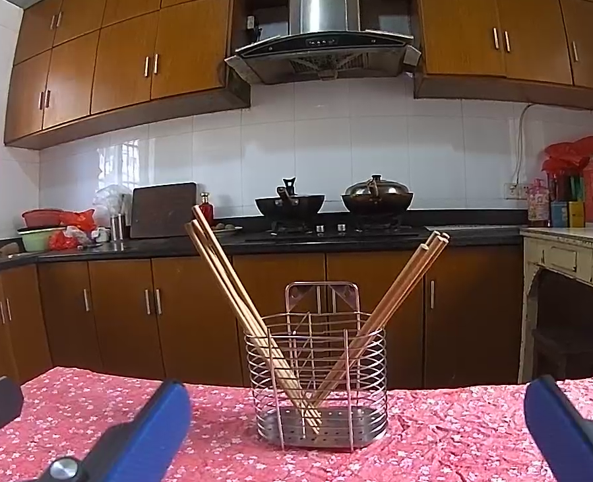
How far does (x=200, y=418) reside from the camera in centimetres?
46.3

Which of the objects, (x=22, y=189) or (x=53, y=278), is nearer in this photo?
(x=53, y=278)

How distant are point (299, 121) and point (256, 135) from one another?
237mm

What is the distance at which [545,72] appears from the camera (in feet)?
4.891

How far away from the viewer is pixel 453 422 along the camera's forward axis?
16.06 inches

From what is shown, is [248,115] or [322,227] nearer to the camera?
[322,227]

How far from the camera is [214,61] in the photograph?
176.1cm

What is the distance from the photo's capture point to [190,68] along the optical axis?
5.852ft

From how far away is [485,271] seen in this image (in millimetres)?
1421

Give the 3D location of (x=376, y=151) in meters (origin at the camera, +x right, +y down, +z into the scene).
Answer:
(0.399, -0.461, 2.016)

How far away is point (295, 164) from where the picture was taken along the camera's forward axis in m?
2.092

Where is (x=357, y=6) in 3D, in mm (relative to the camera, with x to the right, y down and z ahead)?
(247, -1129, 1699)

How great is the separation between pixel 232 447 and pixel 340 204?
1.741m

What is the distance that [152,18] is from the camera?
1.809m

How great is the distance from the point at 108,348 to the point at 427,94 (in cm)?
198.4

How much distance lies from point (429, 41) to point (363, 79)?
486mm

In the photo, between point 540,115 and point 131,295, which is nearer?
point 131,295

